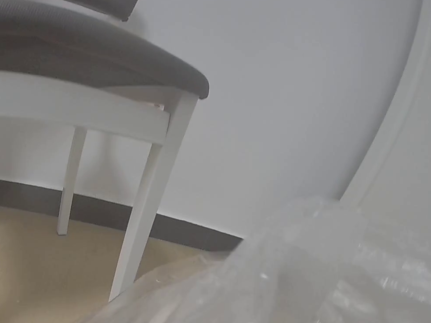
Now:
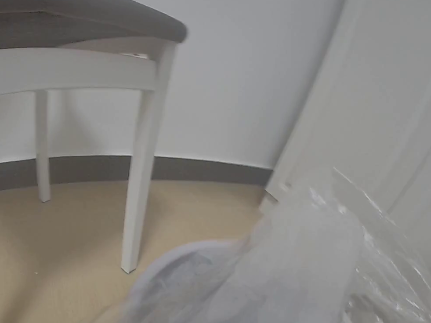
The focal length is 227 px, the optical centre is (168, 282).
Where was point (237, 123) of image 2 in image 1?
[270, 203]
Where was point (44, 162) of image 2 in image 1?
[68, 197]
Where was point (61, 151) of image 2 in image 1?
[88, 191]
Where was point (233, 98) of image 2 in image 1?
[270, 177]
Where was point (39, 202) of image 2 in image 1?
[54, 234]
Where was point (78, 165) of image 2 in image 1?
[103, 209]
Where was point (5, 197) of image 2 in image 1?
[26, 218]
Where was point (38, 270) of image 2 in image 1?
[20, 298]
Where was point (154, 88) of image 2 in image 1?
[163, 141]
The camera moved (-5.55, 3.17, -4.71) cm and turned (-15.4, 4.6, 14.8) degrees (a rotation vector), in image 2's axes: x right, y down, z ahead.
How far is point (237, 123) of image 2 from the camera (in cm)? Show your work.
Same point in image 1: (270, 203)
Lens distortion: too large to triangulate
Depth ≈ 74.0 cm
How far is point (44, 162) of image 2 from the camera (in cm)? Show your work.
Same point in image 1: (68, 197)
Lens distortion: too large to triangulate
Depth ≈ 52.2 cm
